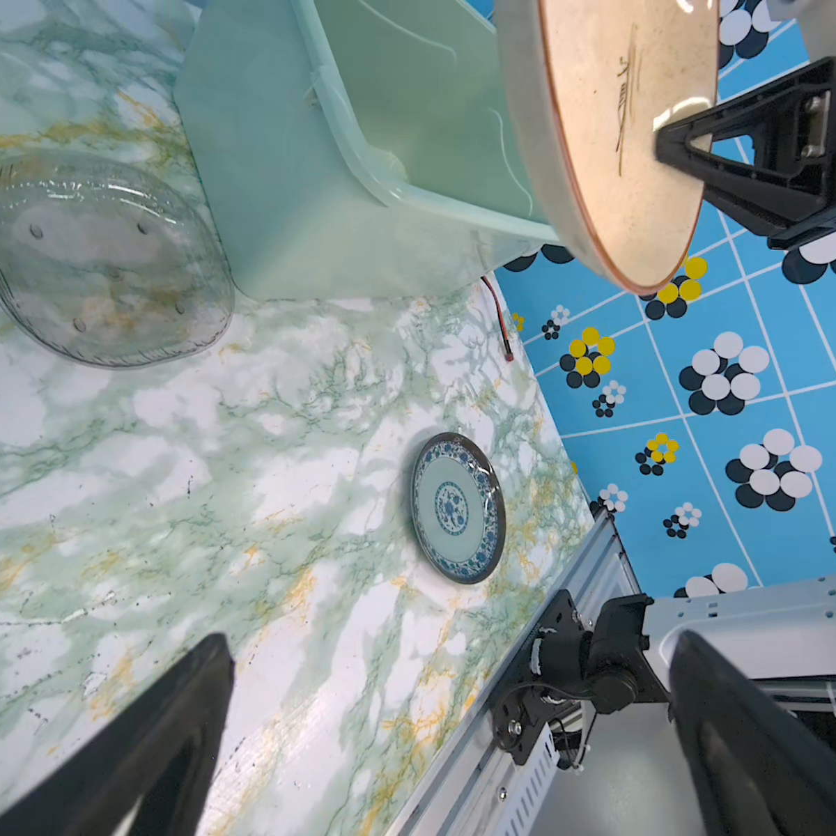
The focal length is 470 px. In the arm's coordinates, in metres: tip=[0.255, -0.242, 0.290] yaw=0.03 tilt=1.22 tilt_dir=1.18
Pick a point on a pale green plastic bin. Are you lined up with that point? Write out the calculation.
Pale green plastic bin: pixel (343, 109)
Where the gripper would land if lowered straight down: (66, 691)
Gap right in the picture ≈ -0.008 m (as if seen from straight overhead; perspective puts the point's pixel right of the landing spot)
Gap up in the picture ≈ 0.271 m
Picture right, in the arm's axes = (cos(yaw), sin(yaw)) = (cos(0.03), sin(0.03)) = (1.000, 0.030)
Picture up, in the arm's axes = (-sin(yaw), cos(yaw)) = (-0.030, 1.000)
Move = gap right · picture right + gap up · picture up = -0.008 · (1.000, 0.030) + 0.271 · (-0.030, 1.000) = (-0.016, 0.271) m
Target = tip + move = (0.255, -0.242) + (-0.016, 0.271) = (0.239, 0.029) m
Length of the move = √((-0.016)² + 0.271²) = 0.271 m
Lined up (within 0.02 m)? 0.271 ≥ 0.02, so no
